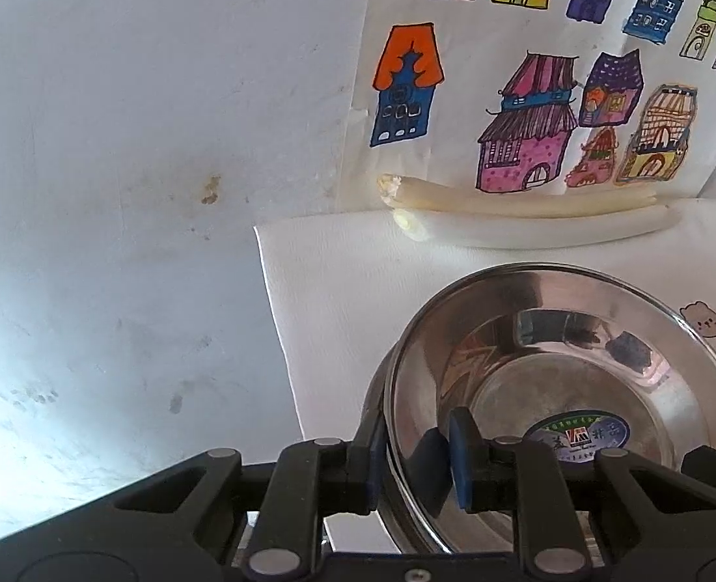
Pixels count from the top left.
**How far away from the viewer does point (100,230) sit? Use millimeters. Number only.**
279

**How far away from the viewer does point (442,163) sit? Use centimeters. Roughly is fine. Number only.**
32

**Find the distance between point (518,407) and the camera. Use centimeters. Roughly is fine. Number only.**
18

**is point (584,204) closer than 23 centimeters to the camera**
no

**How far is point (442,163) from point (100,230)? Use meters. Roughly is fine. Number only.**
0.23

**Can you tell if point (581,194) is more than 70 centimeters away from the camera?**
no

